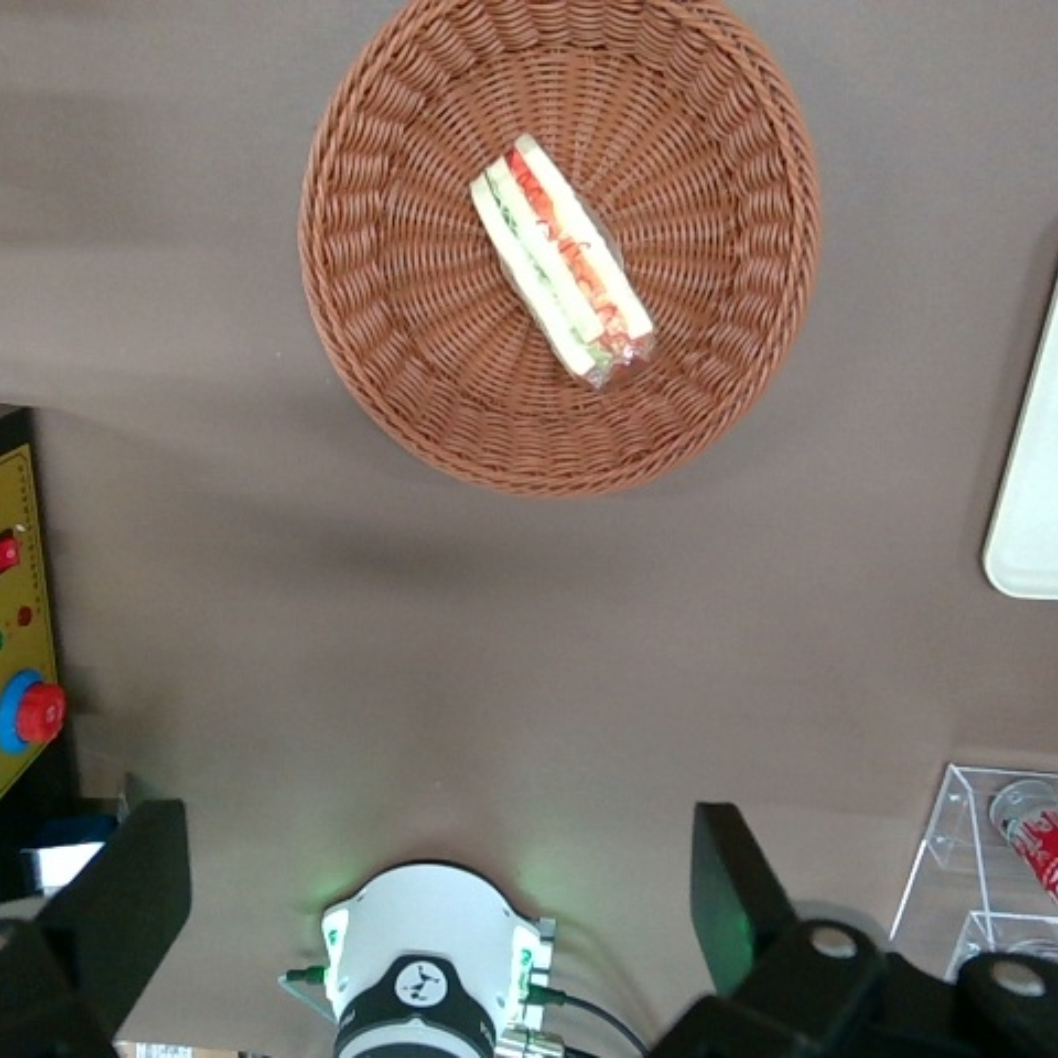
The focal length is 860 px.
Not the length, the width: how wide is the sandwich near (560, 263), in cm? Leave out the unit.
5.2
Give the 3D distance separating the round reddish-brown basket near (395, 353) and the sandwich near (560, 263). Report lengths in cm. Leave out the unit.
13.5
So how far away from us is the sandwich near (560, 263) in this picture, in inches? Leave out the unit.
17.7
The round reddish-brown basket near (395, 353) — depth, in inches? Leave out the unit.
21.1
